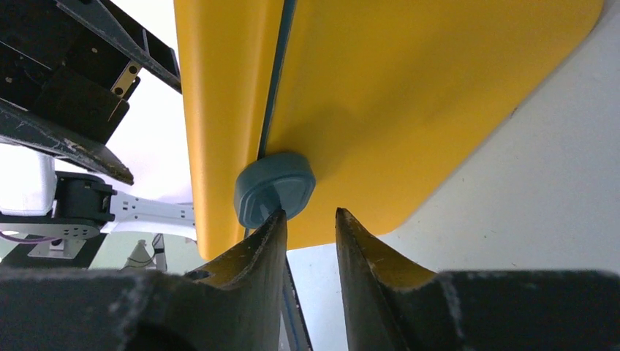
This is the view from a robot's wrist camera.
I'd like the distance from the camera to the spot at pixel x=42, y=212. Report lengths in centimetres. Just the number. 43.6
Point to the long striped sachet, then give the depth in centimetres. no long striped sachet in this image
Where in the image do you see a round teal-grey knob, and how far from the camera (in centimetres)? x=274, y=189, 12.8 cm
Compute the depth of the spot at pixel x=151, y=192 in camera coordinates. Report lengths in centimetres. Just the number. 99.5
